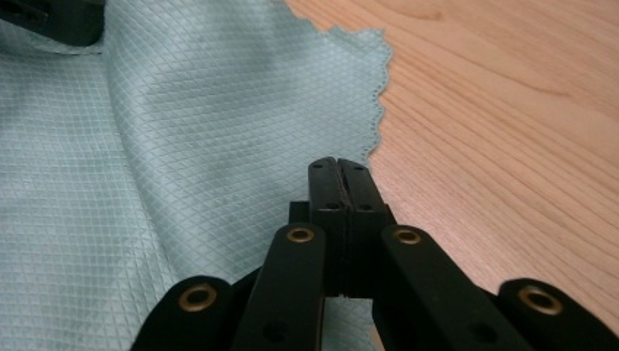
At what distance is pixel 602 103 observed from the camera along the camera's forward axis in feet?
0.45

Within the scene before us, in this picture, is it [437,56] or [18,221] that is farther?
[437,56]

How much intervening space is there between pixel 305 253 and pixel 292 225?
0.01 metres

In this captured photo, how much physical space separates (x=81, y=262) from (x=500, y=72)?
0.18m

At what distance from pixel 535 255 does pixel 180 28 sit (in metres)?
0.15

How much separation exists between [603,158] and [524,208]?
0.04 m

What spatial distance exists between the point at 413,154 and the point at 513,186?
3.9 centimetres

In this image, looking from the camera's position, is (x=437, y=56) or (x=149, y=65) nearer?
(x=149, y=65)

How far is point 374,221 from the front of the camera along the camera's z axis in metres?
0.07

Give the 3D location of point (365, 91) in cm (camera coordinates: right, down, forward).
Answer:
(2.4, -3.5, 13.2)

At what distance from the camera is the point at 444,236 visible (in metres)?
0.11

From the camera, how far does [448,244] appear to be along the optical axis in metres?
0.11

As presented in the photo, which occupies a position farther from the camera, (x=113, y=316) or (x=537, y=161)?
(x=537, y=161)

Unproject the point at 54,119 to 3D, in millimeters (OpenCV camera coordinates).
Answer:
(-98, -22, 121)

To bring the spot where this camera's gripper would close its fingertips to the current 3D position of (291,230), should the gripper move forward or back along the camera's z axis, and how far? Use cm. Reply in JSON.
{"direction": "back", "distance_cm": 4.2}

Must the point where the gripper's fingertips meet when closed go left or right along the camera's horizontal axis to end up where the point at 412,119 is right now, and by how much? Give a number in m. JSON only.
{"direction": "right", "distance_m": 0.033}

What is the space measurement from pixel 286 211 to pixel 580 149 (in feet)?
0.40

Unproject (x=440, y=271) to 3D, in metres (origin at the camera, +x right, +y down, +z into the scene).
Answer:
(0.024, 0.018, 0.059)

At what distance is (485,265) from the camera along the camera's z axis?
0.359ft

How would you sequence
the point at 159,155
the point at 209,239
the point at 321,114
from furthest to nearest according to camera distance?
the point at 321,114, the point at 159,155, the point at 209,239

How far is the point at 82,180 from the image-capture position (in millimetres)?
113

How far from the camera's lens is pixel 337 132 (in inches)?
4.91

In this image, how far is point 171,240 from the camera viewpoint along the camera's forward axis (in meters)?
0.10

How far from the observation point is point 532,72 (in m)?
0.14

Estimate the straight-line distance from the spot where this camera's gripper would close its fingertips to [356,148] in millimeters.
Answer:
22

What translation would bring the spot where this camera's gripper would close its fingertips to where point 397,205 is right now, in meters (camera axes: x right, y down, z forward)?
(0.023, 0.004, 0.003)

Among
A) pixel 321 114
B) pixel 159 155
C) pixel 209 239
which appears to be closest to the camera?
pixel 209 239
